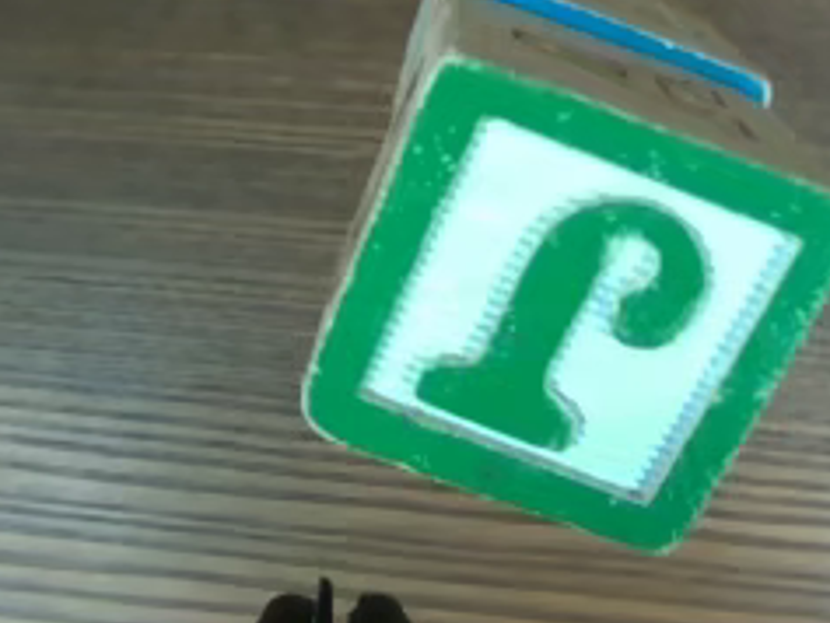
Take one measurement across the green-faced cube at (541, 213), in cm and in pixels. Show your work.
Actual size ~ 3.0 cm
Opposite edges: (383, 159), (817, 308)
Size in the image = sqrt((817 - 383)**2 + (308 - 159)**2) = 459 px
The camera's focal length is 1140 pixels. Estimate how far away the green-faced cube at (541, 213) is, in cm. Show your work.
Depth = focal length * actual size / size in the image = 1140 * 3.0 / 459 = 7.5 cm
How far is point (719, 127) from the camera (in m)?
0.078
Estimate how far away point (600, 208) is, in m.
0.073
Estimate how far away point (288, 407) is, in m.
0.254
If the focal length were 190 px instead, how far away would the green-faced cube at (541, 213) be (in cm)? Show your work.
Depth = focal length * actual size / size in the image = 190 * 3.0 / 459 = 1.2 cm
